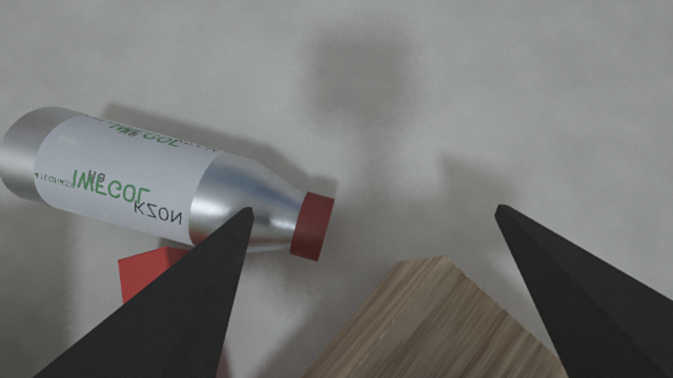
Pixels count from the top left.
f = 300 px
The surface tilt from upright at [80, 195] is 47°.
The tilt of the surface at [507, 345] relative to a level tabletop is 0°.
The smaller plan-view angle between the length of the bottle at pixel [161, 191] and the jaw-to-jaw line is 15°.
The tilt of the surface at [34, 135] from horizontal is 5°.
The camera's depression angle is 74°.
